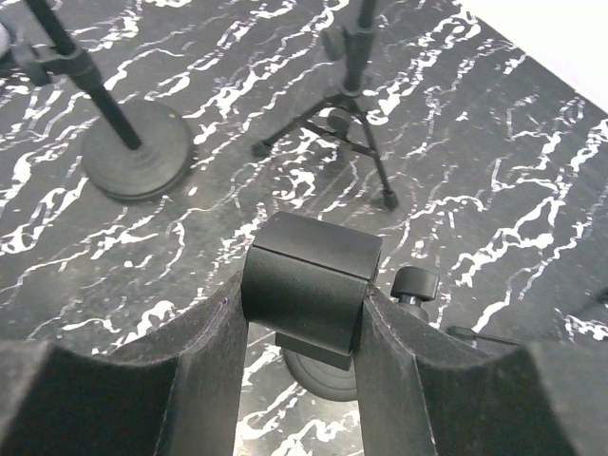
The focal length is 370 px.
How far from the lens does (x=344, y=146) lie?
1.299 ft

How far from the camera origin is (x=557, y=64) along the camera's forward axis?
0.439 metres

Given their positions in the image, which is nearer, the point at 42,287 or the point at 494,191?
the point at 42,287

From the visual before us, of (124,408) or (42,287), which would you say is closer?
(124,408)

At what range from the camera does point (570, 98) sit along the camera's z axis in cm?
43.6

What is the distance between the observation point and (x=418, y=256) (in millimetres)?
373

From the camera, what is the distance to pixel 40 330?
1.117 ft

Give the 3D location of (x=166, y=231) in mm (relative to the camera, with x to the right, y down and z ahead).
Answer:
(-138, 0, 372)

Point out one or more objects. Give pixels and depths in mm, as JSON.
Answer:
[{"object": "black clip", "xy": [308, 285], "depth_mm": 122}, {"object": "tripod legs", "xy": [347, 123], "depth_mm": 315}]

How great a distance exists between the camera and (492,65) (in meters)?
0.447

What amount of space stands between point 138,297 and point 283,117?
0.241 m

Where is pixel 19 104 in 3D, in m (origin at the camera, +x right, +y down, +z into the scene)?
(-0.317, -0.142, 0.409)

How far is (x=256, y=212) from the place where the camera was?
0.381 m

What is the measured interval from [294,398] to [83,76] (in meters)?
0.311

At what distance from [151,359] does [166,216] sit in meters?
0.333

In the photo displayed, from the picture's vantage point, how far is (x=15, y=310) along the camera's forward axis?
0.345 metres

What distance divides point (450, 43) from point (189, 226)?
1.250 feet

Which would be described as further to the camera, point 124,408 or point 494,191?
point 494,191
